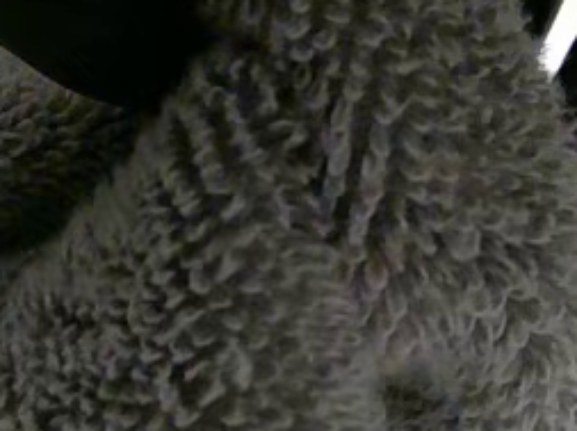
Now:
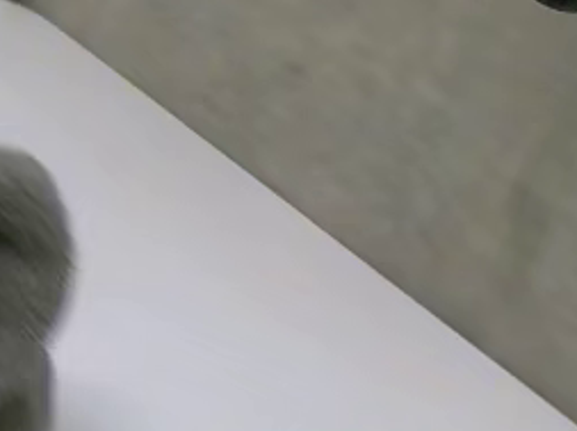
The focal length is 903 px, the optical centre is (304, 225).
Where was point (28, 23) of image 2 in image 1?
out of view
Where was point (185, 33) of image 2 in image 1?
out of view
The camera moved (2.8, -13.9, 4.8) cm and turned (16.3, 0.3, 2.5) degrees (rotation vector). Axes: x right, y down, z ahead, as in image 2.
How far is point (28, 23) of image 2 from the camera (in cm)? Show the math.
Same point in image 1: out of view, so can't triangulate
Estimated depth ≈ 89.7 cm
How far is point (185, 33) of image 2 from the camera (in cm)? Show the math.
Same point in image 1: out of view, so can't triangulate
Estimated depth ≈ 83.2 cm
